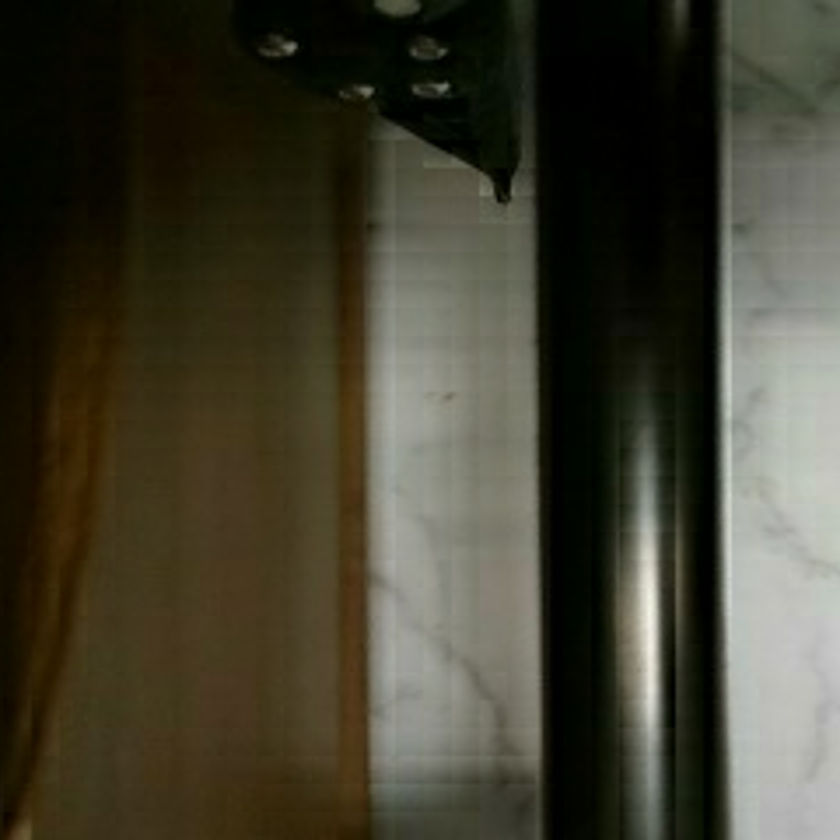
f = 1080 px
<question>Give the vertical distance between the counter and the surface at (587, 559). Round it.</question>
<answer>8 cm</answer>
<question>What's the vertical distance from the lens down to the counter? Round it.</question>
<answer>20 cm</answer>
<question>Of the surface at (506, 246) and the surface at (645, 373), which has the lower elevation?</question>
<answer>The surface at (506, 246)</answer>
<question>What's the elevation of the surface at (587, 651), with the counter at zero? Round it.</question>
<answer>8 cm</answer>
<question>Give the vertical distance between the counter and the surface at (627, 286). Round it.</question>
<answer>8 cm</answer>
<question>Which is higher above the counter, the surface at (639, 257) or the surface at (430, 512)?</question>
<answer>The surface at (639, 257)</answer>
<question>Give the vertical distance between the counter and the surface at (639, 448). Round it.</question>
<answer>9 cm</answer>
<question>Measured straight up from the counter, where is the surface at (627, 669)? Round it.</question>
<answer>9 cm</answer>
